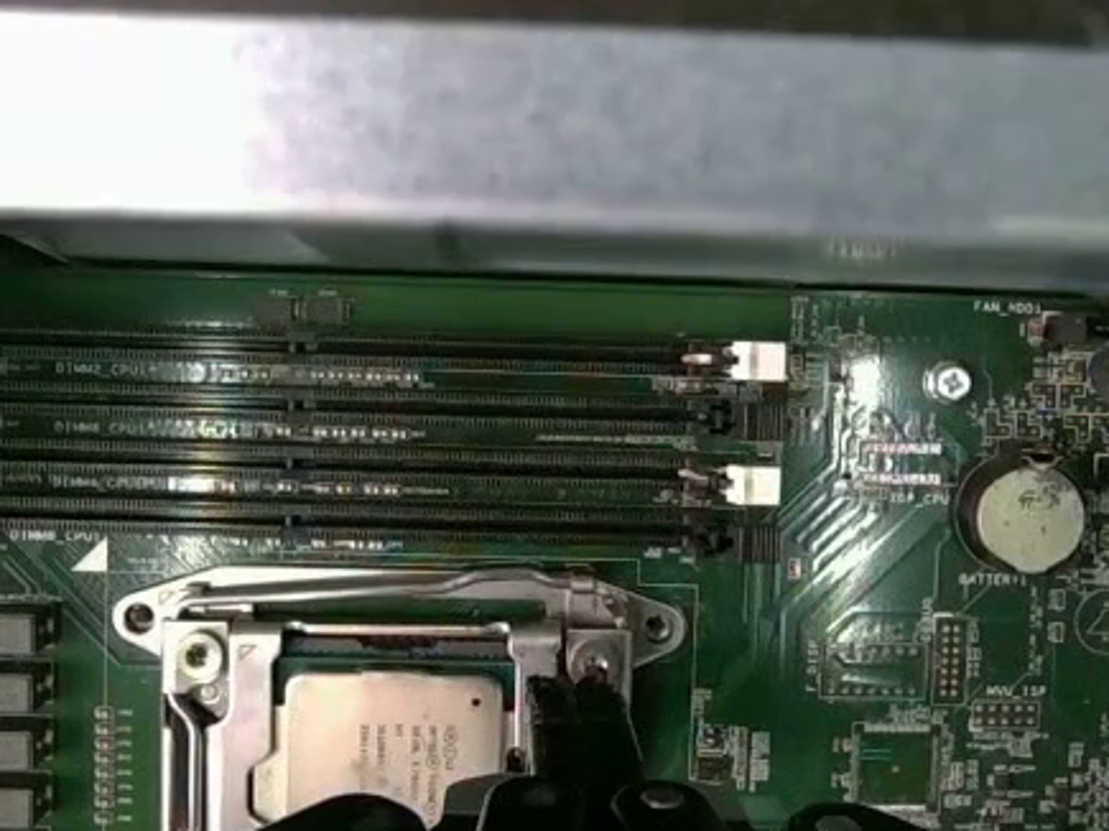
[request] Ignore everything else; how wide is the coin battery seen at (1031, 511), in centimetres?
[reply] 2.2 centimetres
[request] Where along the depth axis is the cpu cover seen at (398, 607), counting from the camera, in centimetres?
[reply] 18.1 centimetres
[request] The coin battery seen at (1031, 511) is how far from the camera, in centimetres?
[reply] 18.1 centimetres
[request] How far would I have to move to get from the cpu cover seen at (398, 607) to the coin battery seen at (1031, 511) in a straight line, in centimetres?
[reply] 11.5 centimetres
